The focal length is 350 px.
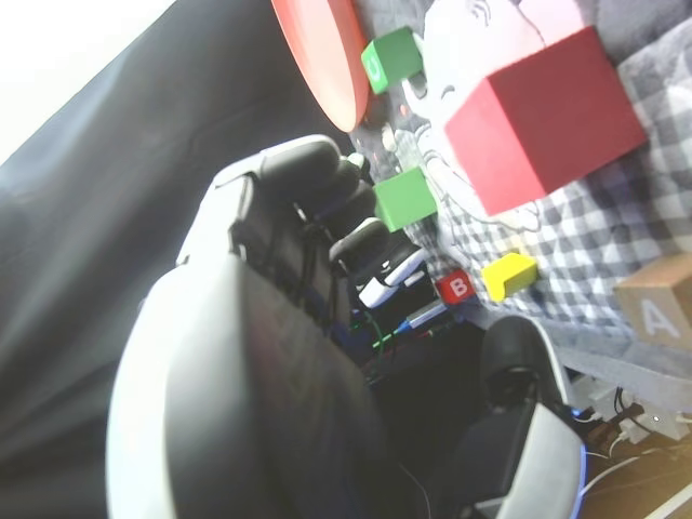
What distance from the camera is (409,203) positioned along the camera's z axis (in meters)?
0.310

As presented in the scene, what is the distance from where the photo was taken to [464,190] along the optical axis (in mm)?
249
